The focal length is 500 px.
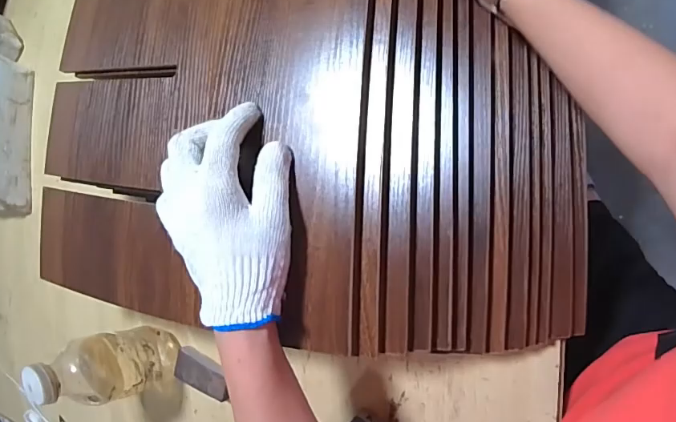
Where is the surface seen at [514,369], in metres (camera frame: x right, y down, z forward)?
(0.165, 0.164, 0.452)

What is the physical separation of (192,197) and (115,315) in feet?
1.26

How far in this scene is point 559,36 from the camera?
0.30 metres

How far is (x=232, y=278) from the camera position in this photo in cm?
31.3

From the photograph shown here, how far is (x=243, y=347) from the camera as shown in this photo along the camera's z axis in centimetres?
31.1

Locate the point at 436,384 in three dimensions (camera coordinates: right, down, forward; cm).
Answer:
(9.2, 17.9, 47.5)

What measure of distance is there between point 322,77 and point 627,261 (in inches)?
25.65

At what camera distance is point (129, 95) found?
0.41m

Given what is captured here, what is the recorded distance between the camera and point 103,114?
423 millimetres

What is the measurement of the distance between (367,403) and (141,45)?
1.357 ft

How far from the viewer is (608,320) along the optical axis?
24.17 inches

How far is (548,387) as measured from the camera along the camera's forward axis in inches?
17.30

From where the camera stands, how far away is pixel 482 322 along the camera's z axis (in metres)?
0.38

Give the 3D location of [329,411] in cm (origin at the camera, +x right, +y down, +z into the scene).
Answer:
(-1.6, 22.1, 51.2)

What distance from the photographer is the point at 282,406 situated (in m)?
0.31
